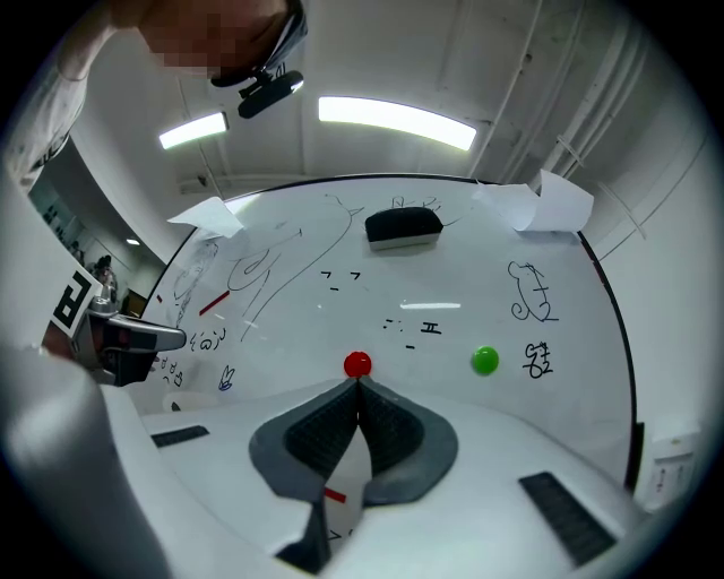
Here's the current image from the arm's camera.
Let me know the depth of the black eraser located at column 403, row 226.
Options: 24 cm | 11 cm
Answer:
24 cm
Exceeds 15 cm in width: the black eraser located at column 403, row 226?
Options: No | Yes
Answer:
No
